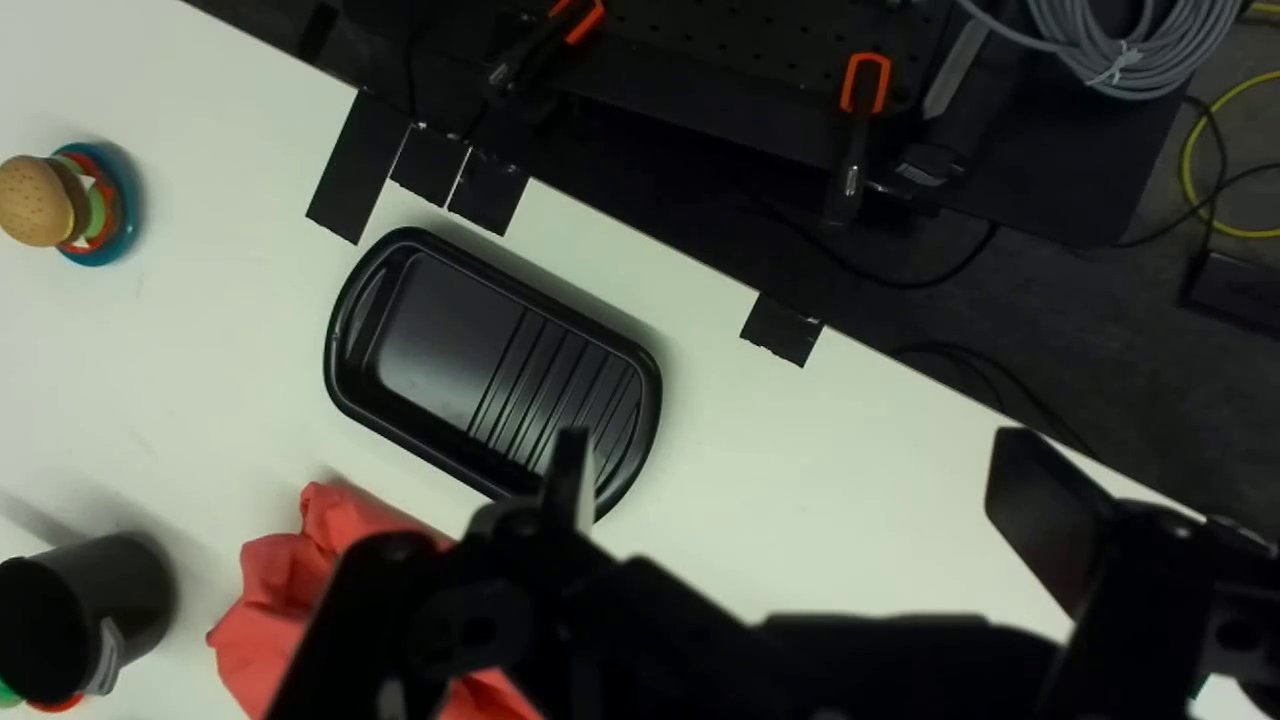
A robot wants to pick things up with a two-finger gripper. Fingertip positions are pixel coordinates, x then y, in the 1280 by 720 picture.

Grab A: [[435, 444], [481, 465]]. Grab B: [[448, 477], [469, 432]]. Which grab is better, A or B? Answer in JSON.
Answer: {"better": "B", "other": "too_narrow"}

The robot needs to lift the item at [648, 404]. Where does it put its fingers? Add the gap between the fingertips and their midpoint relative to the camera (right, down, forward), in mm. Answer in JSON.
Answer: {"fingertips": [[463, 492], [493, 439]], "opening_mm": 50, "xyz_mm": [-126, 80, 562]}

